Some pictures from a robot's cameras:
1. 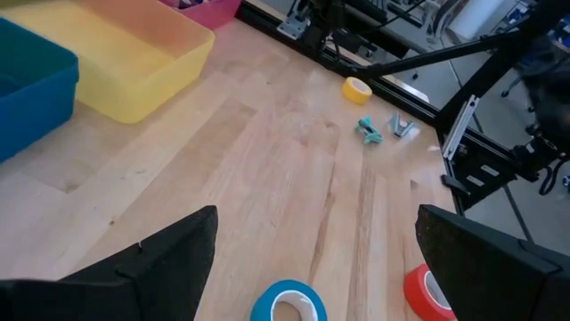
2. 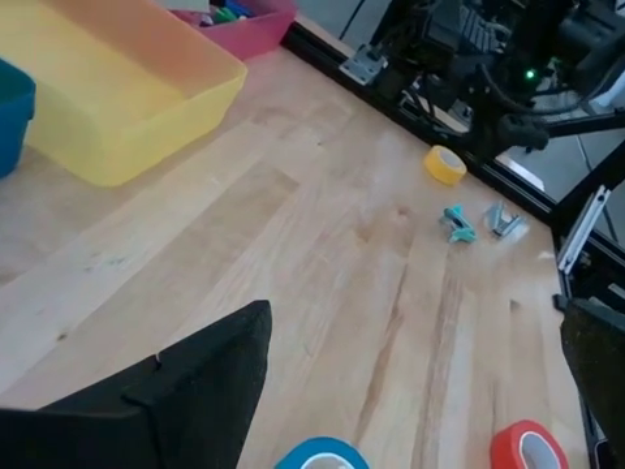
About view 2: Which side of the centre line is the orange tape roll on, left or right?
right
